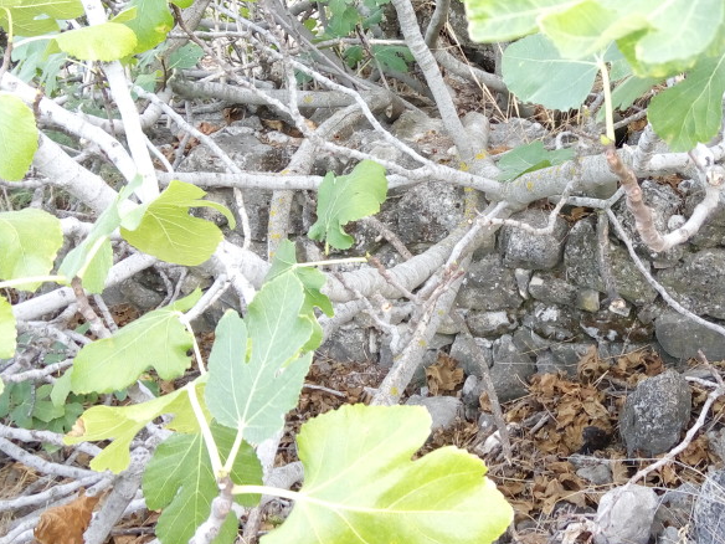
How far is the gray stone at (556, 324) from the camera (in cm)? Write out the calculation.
Endpoints: (523, 318), (582, 333)
Real size ≈ 26.1 cm
Apparent size = sqrt((582 - 523)^2 + (333 - 318)^2) = 61 px
Focal length ≈ 730 px
Distance from the camera = focal length * real size / apparent size = 730 * 26.1 / 61 = 312.3 cm
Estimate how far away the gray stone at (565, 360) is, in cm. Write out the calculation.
Endpoints: (541, 351), (594, 351)
Real size ≈ 22.8 cm
Apparent size = 594 - 541 = 53 px
Distance from the camera = focal length * real size / apparent size = 730 * 22.8 / 53 = 314.0 cm
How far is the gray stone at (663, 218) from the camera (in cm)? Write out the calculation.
Endpoints: (654, 180), (654, 267)
Real size ≈ 33.9 cm
Apparent size = 267 - 180 = 87 px
Distance from the camera = focal length * real size / apparent size = 730 * 33.9 / 87 = 284.4 cm
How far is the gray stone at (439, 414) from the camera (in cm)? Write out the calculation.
Endpoints: (407, 403), (463, 404)
Real size ≈ 23.4 cm
Apparent size = sqrt((463 - 407)^2 + (404 - 403)^2) = 56 px
Distance from the camera = focal length * real size / apparent size = 730 * 23.4 / 56 = 305.0 cm
